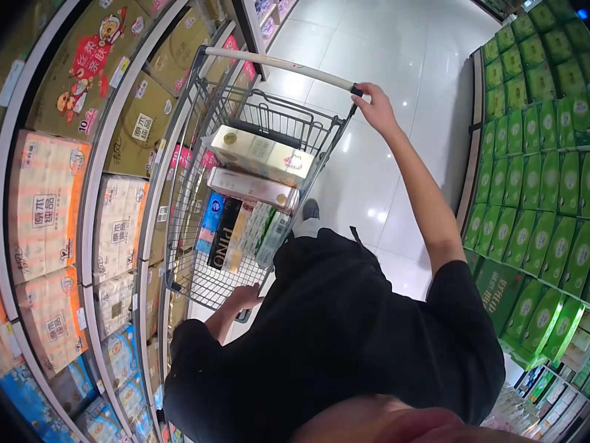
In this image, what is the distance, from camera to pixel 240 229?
95.5 centimetres

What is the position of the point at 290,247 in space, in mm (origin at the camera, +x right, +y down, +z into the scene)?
(-11, 71, 618)

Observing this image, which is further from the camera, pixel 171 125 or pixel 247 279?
pixel 247 279

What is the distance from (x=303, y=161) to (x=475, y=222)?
120.5cm

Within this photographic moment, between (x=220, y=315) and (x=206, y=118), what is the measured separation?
0.928 m

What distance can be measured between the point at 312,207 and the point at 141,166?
3.277ft

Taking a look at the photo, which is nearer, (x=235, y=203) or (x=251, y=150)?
(x=251, y=150)

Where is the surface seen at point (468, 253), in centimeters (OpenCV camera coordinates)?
(109.2, 20.9, 111.9)

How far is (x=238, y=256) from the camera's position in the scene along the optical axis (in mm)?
945

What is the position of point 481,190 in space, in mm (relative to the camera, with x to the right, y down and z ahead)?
(1218, -204, 1111)

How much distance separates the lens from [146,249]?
2.715ft

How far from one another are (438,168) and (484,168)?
1.171ft

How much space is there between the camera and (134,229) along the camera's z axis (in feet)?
2.502

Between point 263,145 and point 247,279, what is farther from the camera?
point 247,279

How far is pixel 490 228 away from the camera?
970mm

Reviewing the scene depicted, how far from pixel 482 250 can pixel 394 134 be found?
1.165 metres

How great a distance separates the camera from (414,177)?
386 mm

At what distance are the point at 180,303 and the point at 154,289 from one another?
0.305m

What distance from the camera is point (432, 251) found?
358mm

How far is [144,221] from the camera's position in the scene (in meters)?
0.806

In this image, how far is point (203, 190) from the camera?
3.911 feet
